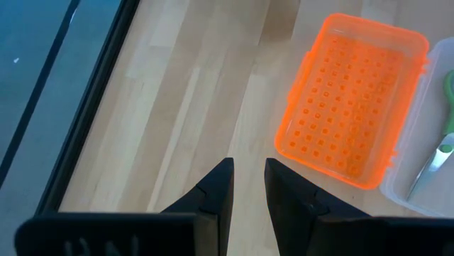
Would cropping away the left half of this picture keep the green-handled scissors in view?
yes

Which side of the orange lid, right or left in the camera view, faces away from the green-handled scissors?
left

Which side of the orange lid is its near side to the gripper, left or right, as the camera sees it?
left

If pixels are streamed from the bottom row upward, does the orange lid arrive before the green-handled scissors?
no

